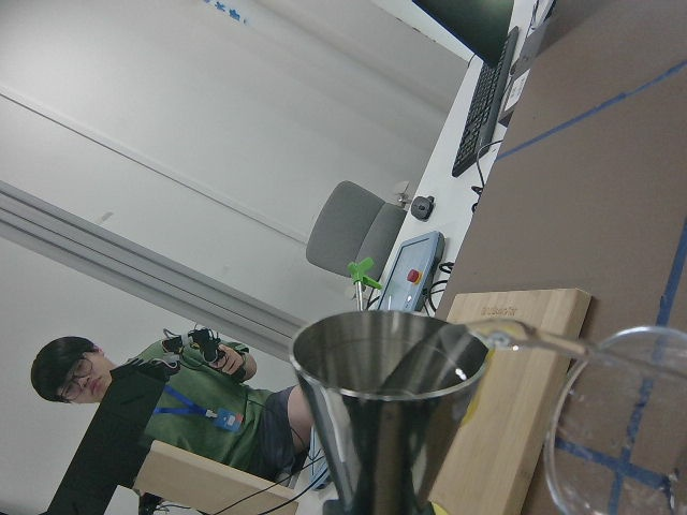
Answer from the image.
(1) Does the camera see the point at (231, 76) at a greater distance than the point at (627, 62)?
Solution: Yes.
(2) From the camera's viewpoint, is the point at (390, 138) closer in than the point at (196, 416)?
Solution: No.
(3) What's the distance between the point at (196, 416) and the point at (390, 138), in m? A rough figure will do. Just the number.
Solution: 1.9
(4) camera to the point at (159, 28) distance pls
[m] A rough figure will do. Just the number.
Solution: 2.6
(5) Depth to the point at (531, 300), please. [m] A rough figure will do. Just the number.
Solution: 0.5
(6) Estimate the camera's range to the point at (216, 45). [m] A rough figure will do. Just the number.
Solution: 2.7
